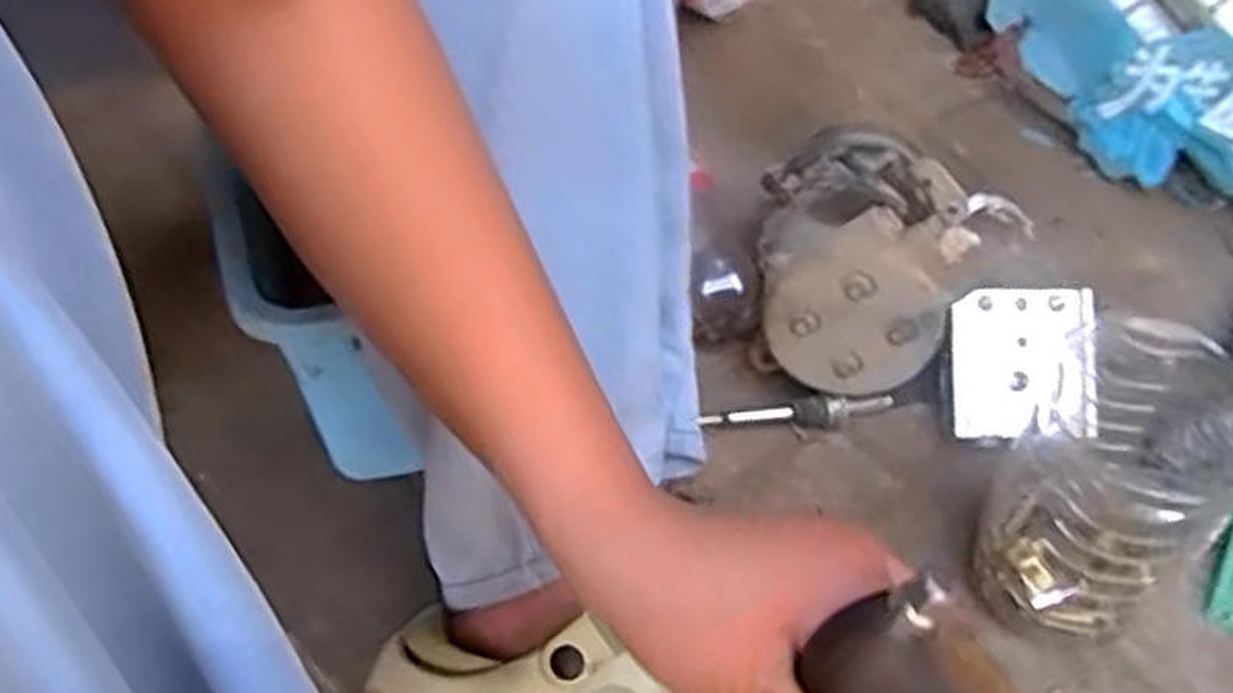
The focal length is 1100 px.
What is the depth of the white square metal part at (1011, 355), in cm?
65.9
